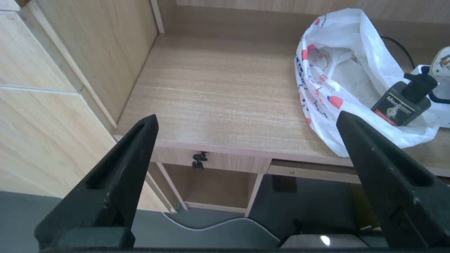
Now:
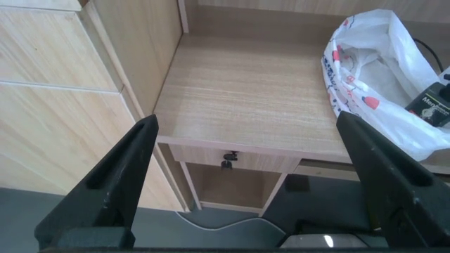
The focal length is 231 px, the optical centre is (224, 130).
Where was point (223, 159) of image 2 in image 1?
[193, 160]
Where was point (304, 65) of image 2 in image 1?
[277, 65]
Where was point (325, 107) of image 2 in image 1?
[295, 107]
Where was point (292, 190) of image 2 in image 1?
[281, 191]
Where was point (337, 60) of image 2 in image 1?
[305, 59]
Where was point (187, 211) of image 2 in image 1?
[173, 211]
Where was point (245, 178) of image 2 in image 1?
[231, 178]
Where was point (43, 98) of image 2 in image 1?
[5, 99]
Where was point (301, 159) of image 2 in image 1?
[272, 160]
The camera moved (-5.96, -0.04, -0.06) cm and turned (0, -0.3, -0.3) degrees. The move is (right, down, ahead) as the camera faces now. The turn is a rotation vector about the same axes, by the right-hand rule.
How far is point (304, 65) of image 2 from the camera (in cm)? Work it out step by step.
Same point in image 1: (277, 65)
Lens distortion: small
With the camera's turn undone = (277, 65) rotated by (0, 0.3, 0.3) degrees = (279, 65)
Parallax in x = 279 − 304 = -25 px
Pixels from centre = 279 − 224 = 55 px
Depth = (focal length × move right − pixels from centre × move ahead) ÷ parallax = (231 × (-5.96) − 55 × (-0.06)) ÷ (-25) = (-1376.76 − (-3.3)) ÷ (-25) = -1373.46 ÷ (-25) = 54.9 cm
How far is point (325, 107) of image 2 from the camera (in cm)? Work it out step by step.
Same point in image 1: (295, 107)
Lens distortion: small
With the camera's turn undone = (295, 107) rotated by (0, 0.3, 0.3) degrees = (296, 107)
Parallax in x = 296 − 325 = -29 px
Pixels from centre = 296 − 224 = 72 px
Depth = (focal length × move right − pixels from centre × move ahead) ÷ parallax = (231 × (-5.96) − 72 × (-0.06)) ÷ (-29) = (-1376.76 − (-4.32)) ÷ (-29) = -1372.44 ÷ (-29) = 47.3 cm
